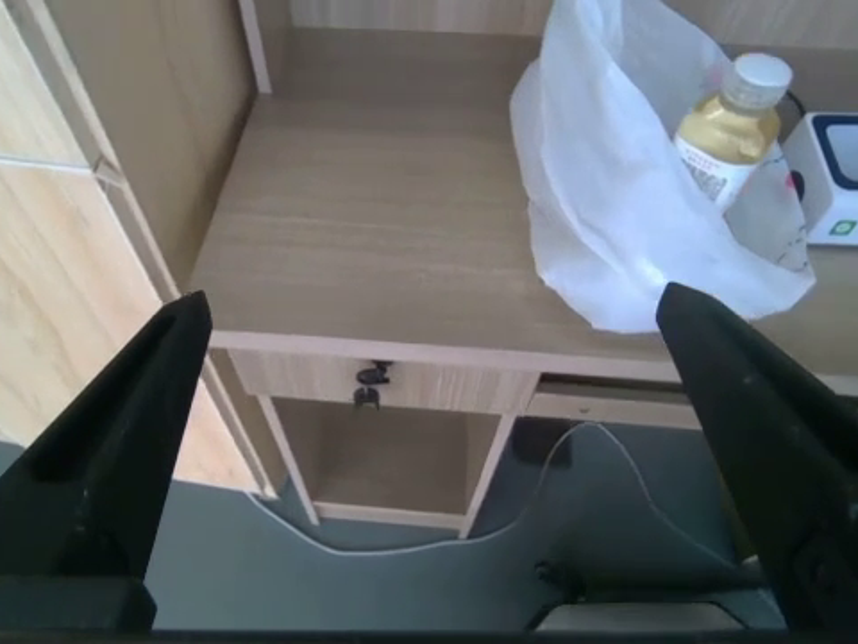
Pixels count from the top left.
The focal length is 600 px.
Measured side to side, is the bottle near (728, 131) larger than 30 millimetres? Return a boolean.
true
